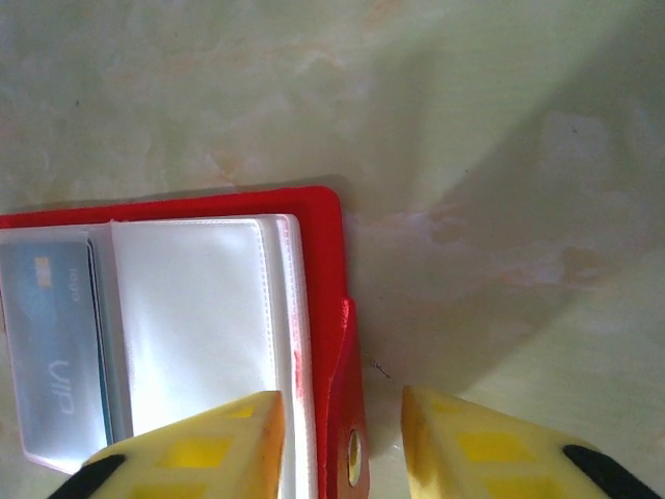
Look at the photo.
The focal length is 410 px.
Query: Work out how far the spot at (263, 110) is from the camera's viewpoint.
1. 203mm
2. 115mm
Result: 2.
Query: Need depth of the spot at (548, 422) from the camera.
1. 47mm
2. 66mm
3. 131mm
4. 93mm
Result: 4.
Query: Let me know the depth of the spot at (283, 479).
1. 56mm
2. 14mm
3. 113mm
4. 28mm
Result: 3.
